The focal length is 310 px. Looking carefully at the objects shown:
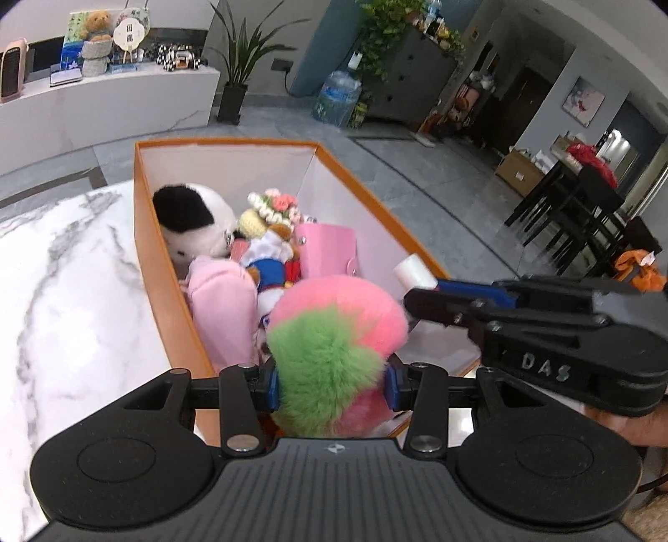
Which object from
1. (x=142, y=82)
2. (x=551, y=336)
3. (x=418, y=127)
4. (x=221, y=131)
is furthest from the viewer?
(x=418, y=127)

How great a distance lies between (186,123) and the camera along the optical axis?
1261mm

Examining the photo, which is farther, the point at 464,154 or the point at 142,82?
the point at 464,154

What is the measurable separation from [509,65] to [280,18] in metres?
4.561

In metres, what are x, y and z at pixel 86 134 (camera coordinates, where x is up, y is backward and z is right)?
(0.599, -0.872, -1.036)

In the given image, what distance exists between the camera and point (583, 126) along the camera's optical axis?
2.658 meters

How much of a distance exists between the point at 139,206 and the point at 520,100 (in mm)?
5619

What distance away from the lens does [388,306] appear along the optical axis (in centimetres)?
13.2

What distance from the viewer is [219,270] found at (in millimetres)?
159

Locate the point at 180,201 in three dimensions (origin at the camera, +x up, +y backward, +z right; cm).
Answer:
(5.7, -20.5, -11.5)

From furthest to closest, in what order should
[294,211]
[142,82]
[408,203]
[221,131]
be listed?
[408,203] → [221,131] → [142,82] → [294,211]

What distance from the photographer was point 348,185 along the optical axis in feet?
1.061

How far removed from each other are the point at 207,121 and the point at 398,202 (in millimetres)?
1079

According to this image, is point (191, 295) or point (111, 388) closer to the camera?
point (191, 295)

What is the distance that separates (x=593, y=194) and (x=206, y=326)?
94.32 inches

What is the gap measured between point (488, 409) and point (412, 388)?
30 mm

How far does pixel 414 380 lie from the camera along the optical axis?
0.340 ft

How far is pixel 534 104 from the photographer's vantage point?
368.9 cm

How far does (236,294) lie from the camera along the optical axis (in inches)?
6.28

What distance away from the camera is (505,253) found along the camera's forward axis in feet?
5.850

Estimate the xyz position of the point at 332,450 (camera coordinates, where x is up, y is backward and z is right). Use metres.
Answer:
(-0.035, -0.057, -0.001)

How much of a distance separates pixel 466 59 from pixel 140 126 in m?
4.060

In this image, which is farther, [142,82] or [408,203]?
[408,203]
